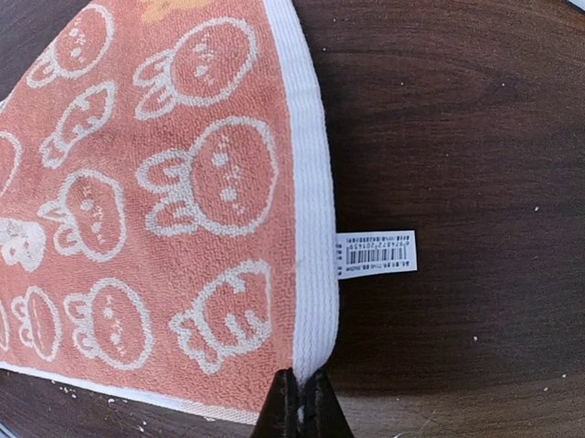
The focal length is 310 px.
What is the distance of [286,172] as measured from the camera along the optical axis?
115mm

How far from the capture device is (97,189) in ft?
0.437

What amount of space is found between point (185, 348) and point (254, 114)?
105 mm

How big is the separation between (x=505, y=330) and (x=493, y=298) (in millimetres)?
17

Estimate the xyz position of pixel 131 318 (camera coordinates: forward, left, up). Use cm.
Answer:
(12.9, 8.0, -4.9)

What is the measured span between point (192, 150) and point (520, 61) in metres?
0.154

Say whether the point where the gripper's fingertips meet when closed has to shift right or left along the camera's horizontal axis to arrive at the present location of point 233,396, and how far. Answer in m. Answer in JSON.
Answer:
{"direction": "left", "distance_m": 0.029}

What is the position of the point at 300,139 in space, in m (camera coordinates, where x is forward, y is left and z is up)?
(0.109, -0.001, 0.028)

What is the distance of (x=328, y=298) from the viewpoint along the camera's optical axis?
9.6 cm

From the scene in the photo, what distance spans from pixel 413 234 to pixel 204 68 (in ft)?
0.379

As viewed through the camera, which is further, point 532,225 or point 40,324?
point 40,324

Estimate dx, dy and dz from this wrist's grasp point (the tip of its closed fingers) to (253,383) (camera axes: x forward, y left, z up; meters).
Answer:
(0.022, 0.019, -0.014)

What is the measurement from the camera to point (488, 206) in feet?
0.351

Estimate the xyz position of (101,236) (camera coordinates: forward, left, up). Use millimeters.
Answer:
(132, 96, -10)

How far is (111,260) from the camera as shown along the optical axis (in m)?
0.131

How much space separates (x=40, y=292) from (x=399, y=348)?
0.200 m

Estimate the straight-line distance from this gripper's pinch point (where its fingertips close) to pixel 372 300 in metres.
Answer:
0.042

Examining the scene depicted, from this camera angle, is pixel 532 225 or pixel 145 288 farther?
pixel 145 288

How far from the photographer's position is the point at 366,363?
0.376 feet

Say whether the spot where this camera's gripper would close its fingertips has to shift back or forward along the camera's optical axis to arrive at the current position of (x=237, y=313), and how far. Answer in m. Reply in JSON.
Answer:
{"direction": "forward", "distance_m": 0.025}

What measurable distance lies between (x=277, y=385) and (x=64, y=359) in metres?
0.154

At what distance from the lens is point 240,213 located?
0.120 m

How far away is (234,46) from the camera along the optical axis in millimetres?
125

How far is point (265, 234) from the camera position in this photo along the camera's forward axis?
116 millimetres
